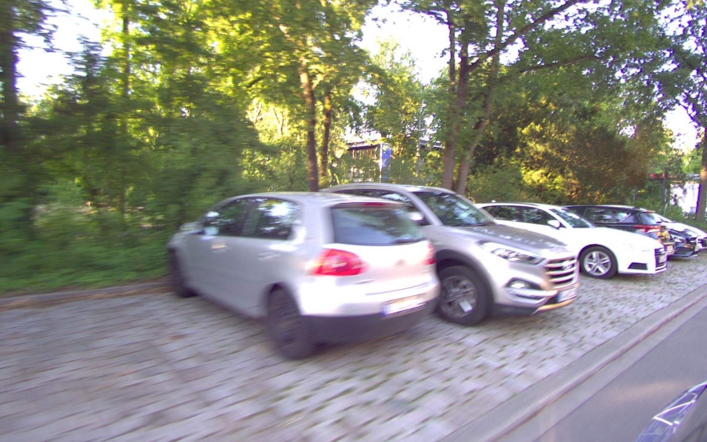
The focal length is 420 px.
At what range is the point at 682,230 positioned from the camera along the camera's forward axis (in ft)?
40.9

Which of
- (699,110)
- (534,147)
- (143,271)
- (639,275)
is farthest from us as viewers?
(534,147)

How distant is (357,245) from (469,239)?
6.43 feet

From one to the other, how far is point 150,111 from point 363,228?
749 cm

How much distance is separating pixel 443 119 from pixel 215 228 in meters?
9.59

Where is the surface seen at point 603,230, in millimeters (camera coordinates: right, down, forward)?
(5129, 172, 9011)

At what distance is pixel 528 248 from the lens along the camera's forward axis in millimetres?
4880

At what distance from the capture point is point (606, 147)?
19.2 metres

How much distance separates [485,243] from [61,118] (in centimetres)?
754

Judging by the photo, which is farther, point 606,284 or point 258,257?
point 606,284

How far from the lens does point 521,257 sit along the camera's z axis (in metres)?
4.80

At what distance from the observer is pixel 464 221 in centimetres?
548

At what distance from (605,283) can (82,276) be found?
906 centimetres

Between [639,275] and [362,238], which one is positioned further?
[639,275]

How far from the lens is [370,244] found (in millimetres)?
3680

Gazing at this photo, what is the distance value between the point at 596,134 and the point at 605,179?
7.07 feet

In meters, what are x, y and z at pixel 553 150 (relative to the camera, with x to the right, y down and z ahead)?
(8.77, -2.99, 19.04)

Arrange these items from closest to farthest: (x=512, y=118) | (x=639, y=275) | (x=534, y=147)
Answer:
1. (x=639, y=275)
2. (x=534, y=147)
3. (x=512, y=118)

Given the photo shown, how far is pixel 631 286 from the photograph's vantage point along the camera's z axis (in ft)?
26.6

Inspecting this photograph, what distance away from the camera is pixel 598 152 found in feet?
61.2

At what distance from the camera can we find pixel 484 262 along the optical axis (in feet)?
16.0

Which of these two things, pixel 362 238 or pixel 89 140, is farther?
pixel 89 140

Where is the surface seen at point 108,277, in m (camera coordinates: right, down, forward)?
(-3.46, 0.77, 5.78)
